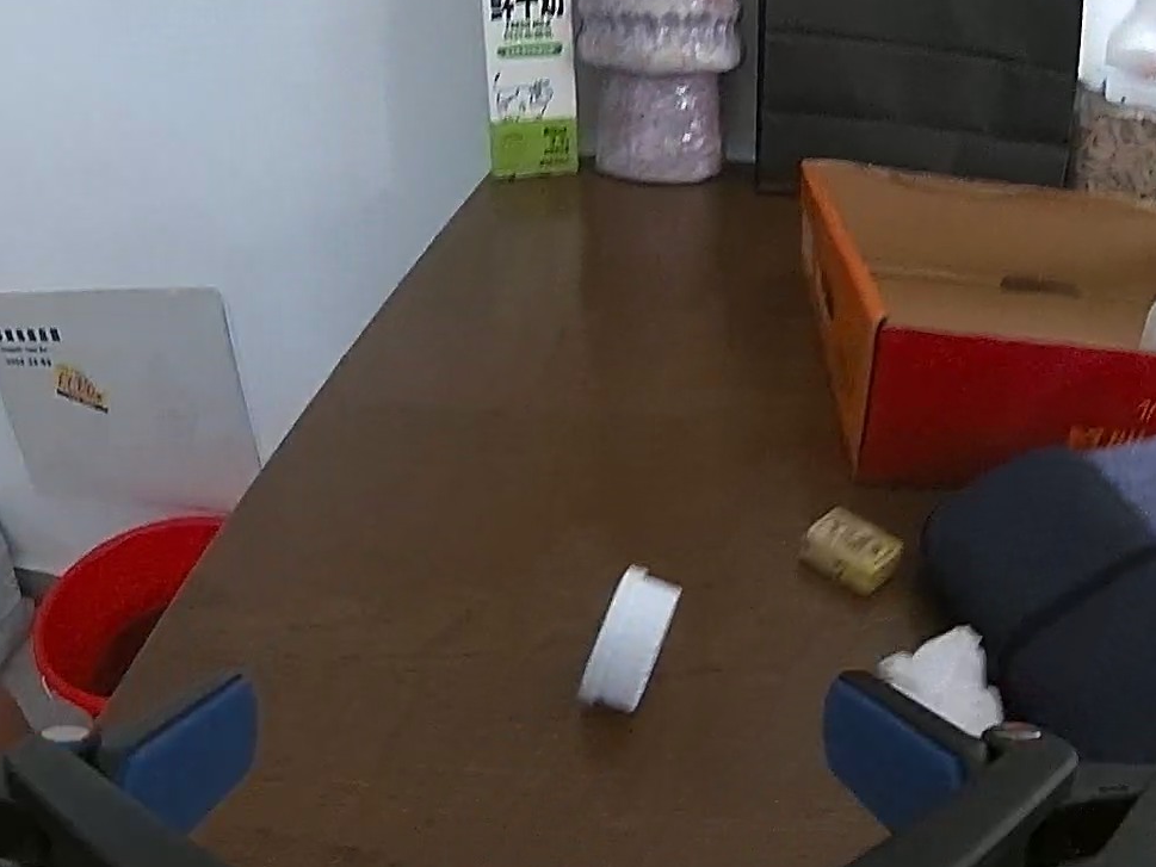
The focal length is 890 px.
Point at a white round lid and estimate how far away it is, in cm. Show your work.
Location: (629, 638)
Endpoints: (604, 708), (653, 576)
Apparent size = sqrt((653 - 604)**2 + (708 - 576)**2) = 141 px
Actual size ~ 4.0 cm
Depth = focal length * actual size / apparent size = 890 * 4.0 / 141 = 25.2 cm
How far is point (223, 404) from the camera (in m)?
1.044
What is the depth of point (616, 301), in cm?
50.2
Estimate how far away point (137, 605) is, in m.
1.108
